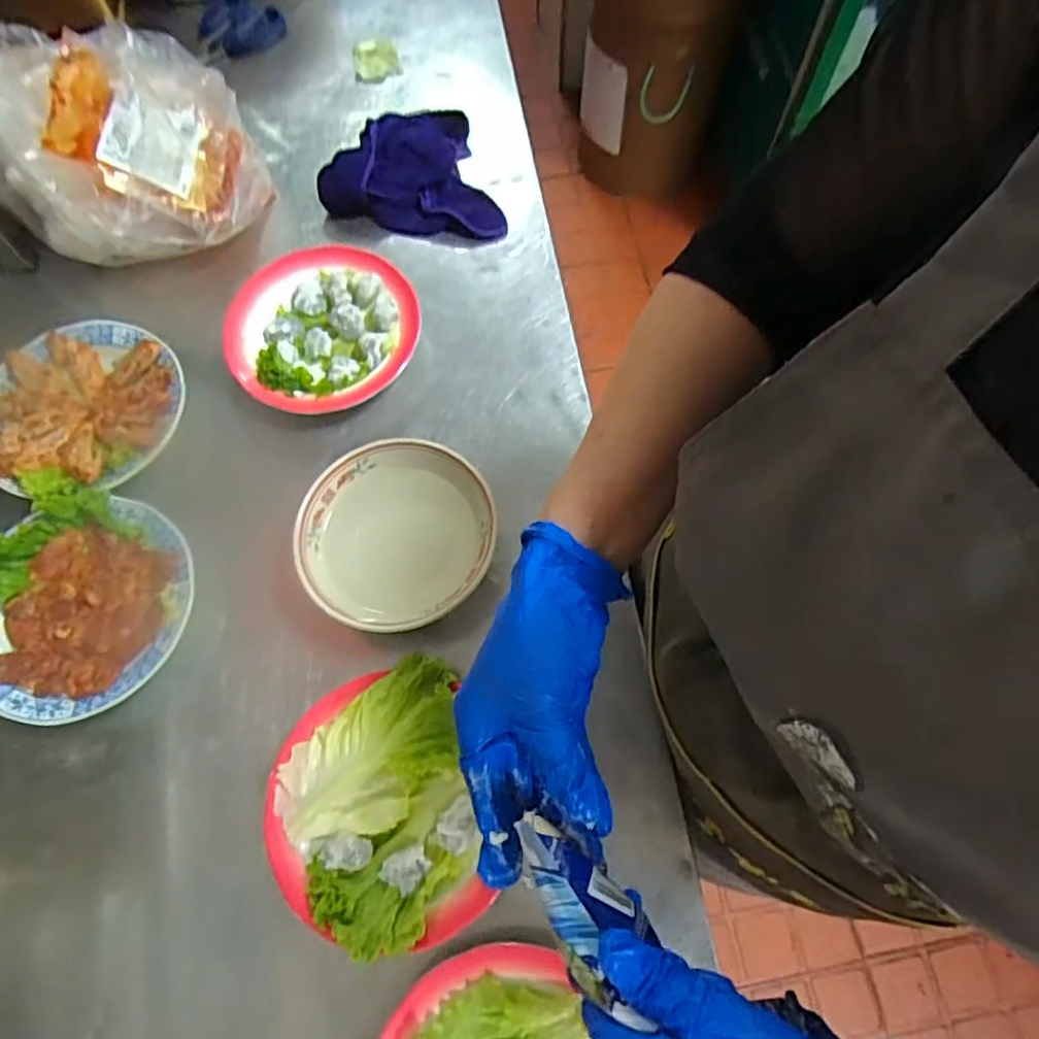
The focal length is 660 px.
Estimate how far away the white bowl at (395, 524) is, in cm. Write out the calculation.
Endpoints: (292, 536), (497, 536)
Actual span ≈ 15.9 cm
Span in pixels = 497 - 292 = 205 px
Depth = focal length × actual span / span in pixels = 660 × 15.9 / 205 = 51.2 cm
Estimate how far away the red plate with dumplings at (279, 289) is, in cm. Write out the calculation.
Endpoints: (221, 330), (421, 329)
Actual span ≈ 17.6 cm
Span in pixels = √((421 - 221)² + (330 - 329)²) = 200 px
Depth = focal length × actual span / span in pixels = 660 × 17.6 / 200 = 58.1 cm
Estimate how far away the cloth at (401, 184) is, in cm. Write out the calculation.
Endpoints: (321, 204), (498, 205)
Actual span ≈ 17.8 cm
Span in pixels = √((498 - 321)² + (205 - 204)²) = 177 px
Depth = focal length × actual span / span in pixels = 660 × 17.8 / 177 = 66.4 cm
